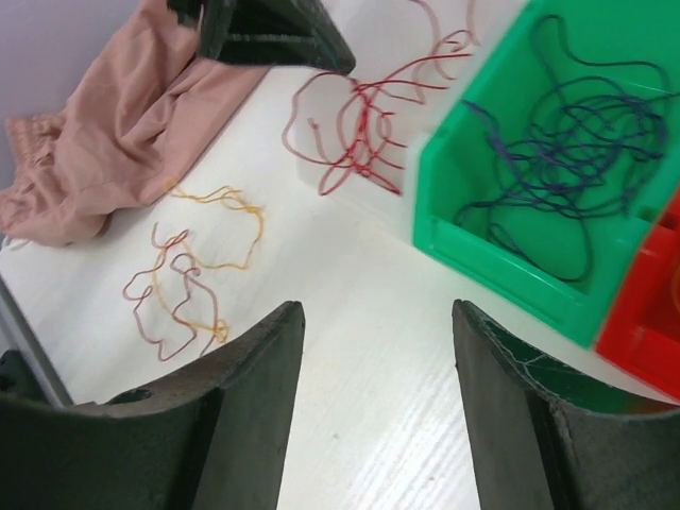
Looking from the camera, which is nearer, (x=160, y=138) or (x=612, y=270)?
(x=612, y=270)

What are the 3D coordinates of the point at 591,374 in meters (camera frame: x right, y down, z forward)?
(0.138, 0.065, 0.239)

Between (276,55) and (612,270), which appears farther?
(276,55)

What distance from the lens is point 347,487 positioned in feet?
0.94

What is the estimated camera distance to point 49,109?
0.65m

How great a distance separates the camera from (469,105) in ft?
0.81

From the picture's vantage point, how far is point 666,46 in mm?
241

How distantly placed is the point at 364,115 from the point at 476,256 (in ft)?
0.63

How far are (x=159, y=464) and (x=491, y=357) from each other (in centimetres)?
6.6

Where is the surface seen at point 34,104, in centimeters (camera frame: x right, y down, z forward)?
(-39.8, -19.7, 63.6)

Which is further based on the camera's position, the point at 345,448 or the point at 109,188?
the point at 109,188

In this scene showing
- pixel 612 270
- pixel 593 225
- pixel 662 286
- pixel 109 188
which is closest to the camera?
pixel 612 270

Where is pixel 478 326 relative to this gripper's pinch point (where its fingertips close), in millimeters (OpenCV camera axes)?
(23, 1, -37)

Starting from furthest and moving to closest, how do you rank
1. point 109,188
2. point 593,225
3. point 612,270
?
point 109,188, point 593,225, point 612,270

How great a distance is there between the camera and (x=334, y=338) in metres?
0.33

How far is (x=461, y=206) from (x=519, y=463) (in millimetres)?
224

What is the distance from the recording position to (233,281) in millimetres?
404

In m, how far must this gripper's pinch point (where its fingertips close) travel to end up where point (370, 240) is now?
0.20

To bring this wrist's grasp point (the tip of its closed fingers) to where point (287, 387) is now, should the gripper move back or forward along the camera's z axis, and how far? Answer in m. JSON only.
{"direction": "back", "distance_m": 0.024}

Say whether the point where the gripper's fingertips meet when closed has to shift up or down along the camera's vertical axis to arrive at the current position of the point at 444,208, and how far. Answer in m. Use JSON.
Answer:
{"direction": "up", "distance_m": 0.045}

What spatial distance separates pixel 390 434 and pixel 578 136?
22.4 centimetres

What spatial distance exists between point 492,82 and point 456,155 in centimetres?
4.5

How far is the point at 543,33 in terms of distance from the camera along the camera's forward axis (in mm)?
258

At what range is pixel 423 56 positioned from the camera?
385 millimetres

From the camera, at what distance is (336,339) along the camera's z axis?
330 mm

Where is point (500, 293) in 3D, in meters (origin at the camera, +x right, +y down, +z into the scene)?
(0.090, 0.022, 0.248)
